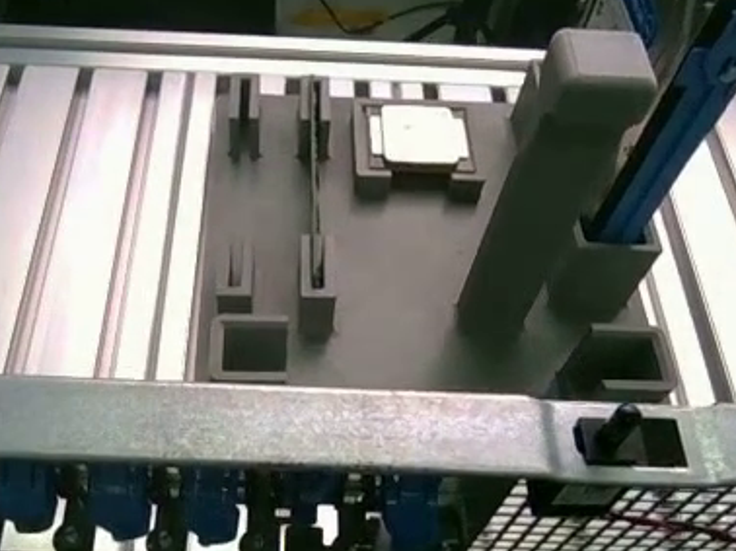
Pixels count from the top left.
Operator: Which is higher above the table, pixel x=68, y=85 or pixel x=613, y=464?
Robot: Pixel x=613, y=464.
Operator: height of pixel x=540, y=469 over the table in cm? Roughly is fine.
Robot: Roughly 17 centimetres.
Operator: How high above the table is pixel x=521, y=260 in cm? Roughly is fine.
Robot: Roughly 5 centimetres.
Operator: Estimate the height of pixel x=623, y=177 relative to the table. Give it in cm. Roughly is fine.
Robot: Roughly 8 centimetres.
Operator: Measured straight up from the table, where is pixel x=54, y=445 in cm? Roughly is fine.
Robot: Roughly 17 centimetres.
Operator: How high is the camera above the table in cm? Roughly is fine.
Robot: Roughly 29 centimetres.
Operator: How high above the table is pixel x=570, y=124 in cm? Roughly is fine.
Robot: Roughly 13 centimetres.
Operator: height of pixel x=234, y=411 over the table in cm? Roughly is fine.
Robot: Roughly 17 centimetres.
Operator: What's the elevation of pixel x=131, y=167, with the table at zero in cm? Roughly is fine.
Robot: Roughly 0 centimetres.
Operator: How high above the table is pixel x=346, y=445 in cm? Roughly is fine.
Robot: Roughly 17 centimetres.
